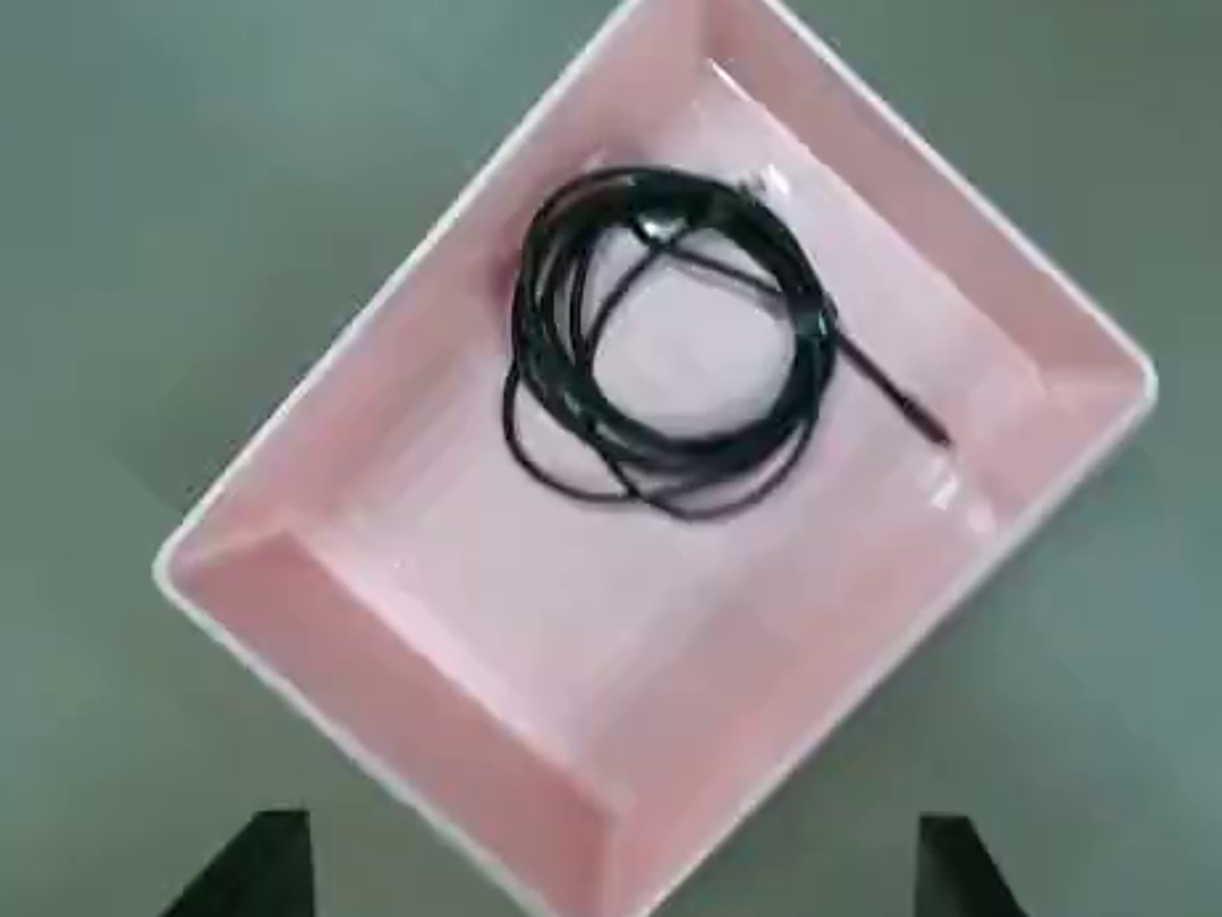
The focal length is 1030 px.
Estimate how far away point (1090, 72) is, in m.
0.456
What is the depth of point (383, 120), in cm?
47.1
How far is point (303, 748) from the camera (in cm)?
51.8
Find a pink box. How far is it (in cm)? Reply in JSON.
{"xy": [584, 687], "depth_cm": 50.7}
